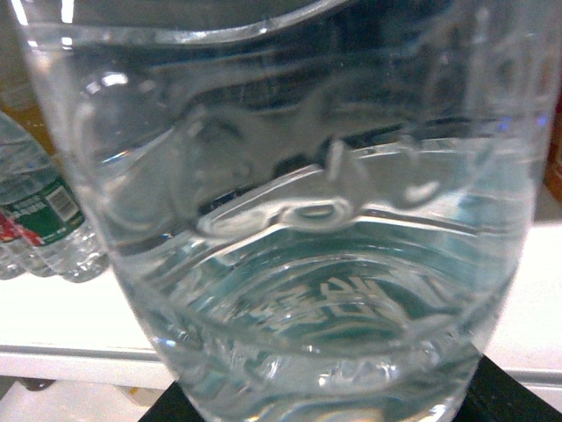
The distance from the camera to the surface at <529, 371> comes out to 21.6 cm.
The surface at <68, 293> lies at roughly 38.0 cm from the camera.
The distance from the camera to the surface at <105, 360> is 30.2 cm.
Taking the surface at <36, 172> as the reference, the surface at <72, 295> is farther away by 6.6 cm.
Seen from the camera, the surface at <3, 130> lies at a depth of 28.4 cm.
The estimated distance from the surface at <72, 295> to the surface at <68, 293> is 0.9 cm.
